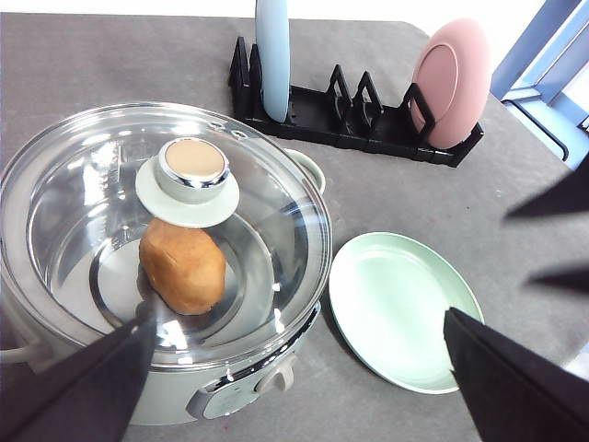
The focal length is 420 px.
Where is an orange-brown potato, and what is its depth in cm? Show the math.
Location: (182, 261)
Endpoints: (149, 223), (215, 302)
Span in pixels = sqrt((215 - 149)^2 + (302 - 223)^2) = 103 px
Physical span ≈ 8.7 cm
Distance from the camera = focal length * physical span / span in pixels = 420 * 8.7 / 103 = 35.5 cm
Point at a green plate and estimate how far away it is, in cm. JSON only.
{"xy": [393, 289], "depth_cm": 53.1}
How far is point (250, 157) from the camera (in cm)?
39.7
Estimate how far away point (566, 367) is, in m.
0.55
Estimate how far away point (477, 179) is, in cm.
76.3
